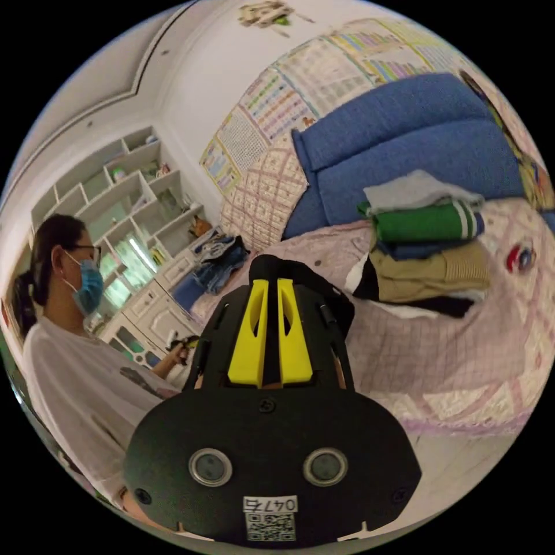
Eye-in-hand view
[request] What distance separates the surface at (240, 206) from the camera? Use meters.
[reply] Roughly 1.43 metres
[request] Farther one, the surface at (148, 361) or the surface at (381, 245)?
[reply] The surface at (148, 361)
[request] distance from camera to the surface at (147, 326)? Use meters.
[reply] Roughly 1.69 metres
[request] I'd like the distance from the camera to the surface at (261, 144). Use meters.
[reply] Roughly 1.36 metres
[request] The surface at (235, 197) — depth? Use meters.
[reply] Roughly 1.45 metres
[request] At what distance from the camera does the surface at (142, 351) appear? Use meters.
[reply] Roughly 1.69 metres
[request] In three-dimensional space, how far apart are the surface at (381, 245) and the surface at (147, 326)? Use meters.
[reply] Roughly 2.50 metres
